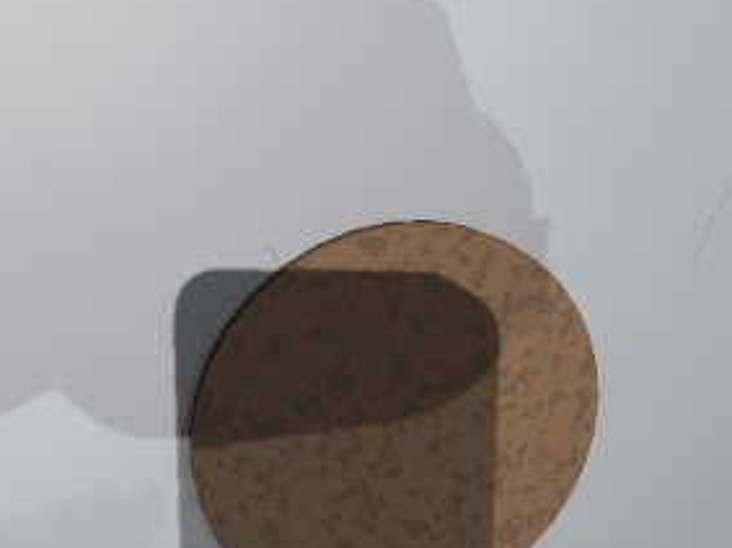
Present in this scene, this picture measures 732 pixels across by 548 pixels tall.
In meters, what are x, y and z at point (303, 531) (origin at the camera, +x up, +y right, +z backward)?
(-0.061, -0.015, -0.181)

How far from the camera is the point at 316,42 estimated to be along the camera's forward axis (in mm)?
159

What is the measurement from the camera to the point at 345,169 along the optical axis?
6.58 inches

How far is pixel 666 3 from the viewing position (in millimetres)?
183

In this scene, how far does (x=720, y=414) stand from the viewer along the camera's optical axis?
218 millimetres

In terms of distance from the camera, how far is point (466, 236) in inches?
6.94

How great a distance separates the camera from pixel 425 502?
0.190 m

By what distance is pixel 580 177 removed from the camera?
0.612 ft

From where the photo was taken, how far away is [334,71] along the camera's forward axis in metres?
0.161

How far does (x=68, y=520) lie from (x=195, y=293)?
0.197 feet

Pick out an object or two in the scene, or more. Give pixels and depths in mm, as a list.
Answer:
- coaster (394, 417): 182 mm

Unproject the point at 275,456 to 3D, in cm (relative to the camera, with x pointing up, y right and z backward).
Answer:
(-4.2, -2.1, -17.4)
